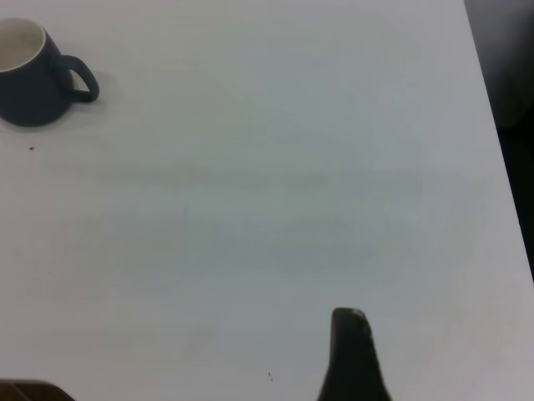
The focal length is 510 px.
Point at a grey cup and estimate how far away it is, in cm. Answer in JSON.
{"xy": [29, 79], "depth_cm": 51.0}
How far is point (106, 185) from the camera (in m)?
0.530
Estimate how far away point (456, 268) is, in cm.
48.9
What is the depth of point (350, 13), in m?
0.645
